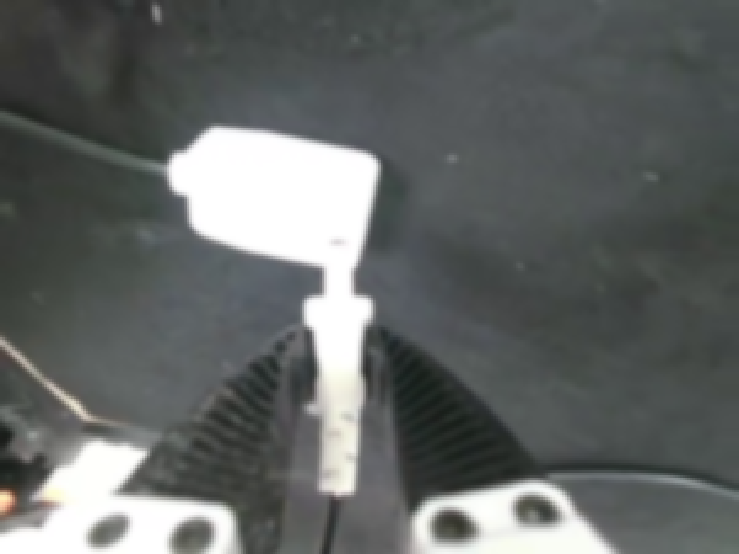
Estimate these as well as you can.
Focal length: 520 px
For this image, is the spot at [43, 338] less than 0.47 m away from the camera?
Yes
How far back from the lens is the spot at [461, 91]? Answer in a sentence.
The spot at [461, 91] appears at a camera distance of 0.13 m.
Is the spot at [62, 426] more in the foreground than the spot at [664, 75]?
No
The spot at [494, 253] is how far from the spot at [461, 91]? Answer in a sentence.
A string stretched from the spot at [461, 91] to the spot at [494, 253] would measure 0.05 m.
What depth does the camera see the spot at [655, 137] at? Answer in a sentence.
The image puts the spot at [655, 137] at a depth of 0.13 m.
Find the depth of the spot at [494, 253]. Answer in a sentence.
The spot at [494, 253] sits 0.16 m from the camera.
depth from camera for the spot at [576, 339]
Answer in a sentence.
The spot at [576, 339] has a depth from the camera of 0.17 m.
